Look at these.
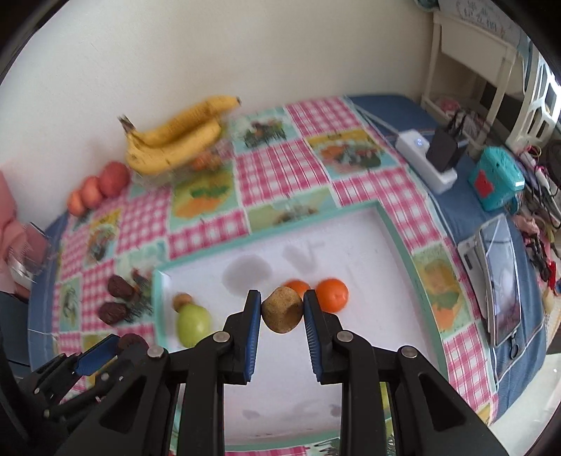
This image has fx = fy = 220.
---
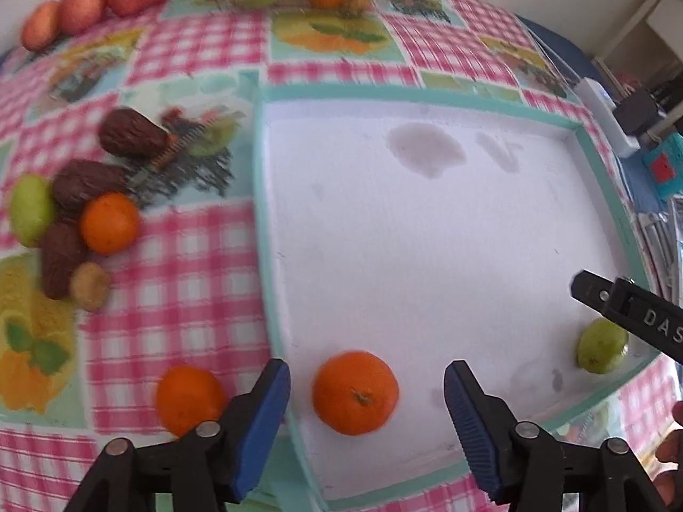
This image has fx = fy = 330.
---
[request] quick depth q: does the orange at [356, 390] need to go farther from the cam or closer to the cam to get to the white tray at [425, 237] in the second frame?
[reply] farther
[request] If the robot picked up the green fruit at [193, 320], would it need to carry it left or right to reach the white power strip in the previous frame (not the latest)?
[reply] right
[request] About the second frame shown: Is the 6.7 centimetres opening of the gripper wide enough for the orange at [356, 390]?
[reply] yes
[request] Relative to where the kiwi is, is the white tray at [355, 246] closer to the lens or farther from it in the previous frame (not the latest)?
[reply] farther
